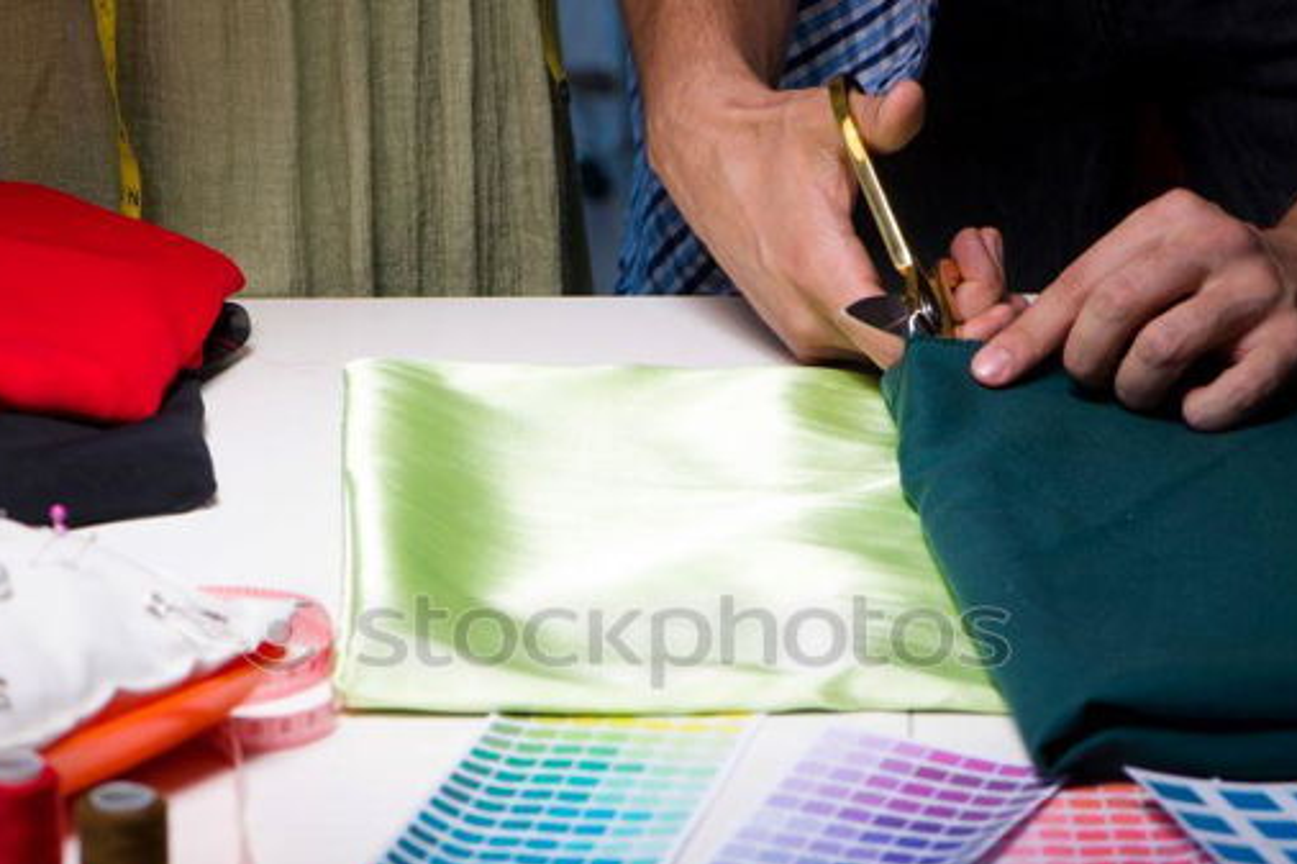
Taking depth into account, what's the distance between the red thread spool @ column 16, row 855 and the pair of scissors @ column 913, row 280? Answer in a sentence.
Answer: The real-world distance between the red thread spool @ column 16, row 855 and the pair of scissors @ column 913, row 280 is approximately 0.64 metres.
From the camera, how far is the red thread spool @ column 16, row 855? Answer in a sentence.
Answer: From where the picture was taken, the red thread spool @ column 16, row 855 is about 0.96 metres away.
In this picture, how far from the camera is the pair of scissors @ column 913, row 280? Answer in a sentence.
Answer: As far as I can tell, the pair of scissors @ column 913, row 280 is 1.46 metres from the camera.
